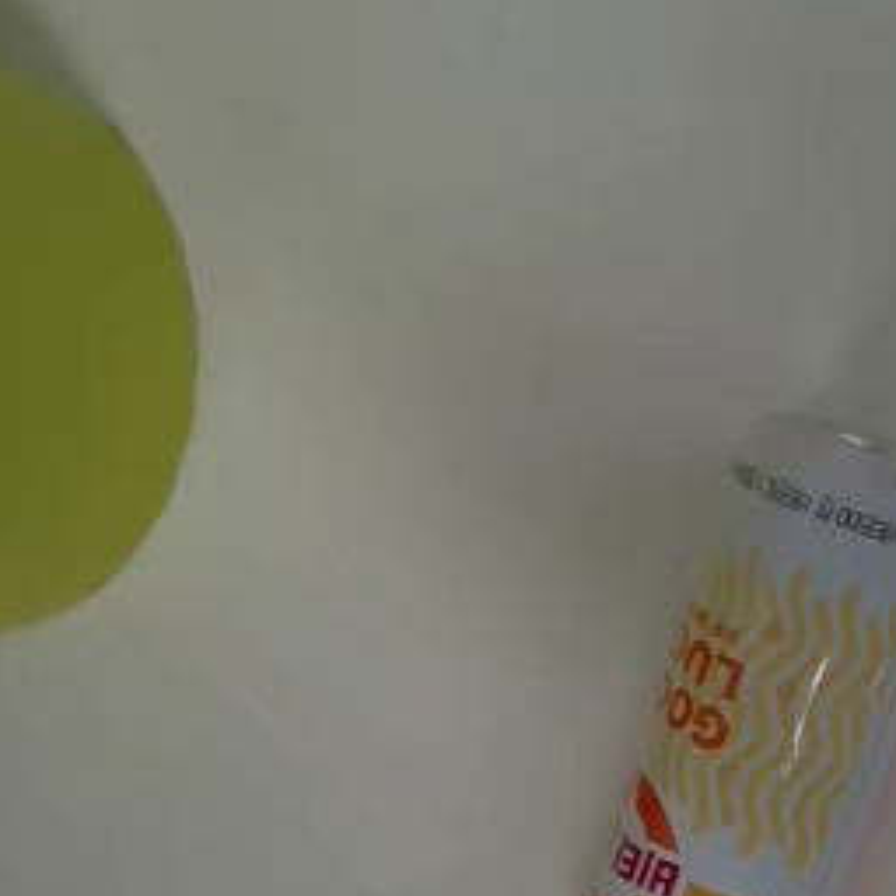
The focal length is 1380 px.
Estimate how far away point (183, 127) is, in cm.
36.4
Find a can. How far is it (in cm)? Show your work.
Pixel: (771, 810)
Edge pixels: (651, 725), (871, 807)
Size in the image = sqrt((871 - 651)^2 + (807 - 725)^2) = 235 px
True size ≈ 4.5 cm
Depth = focal length * true size / size in the image = 1380 * 4.5 / 235 = 26.4 cm
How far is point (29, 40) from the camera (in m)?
0.39
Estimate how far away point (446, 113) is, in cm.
33.3
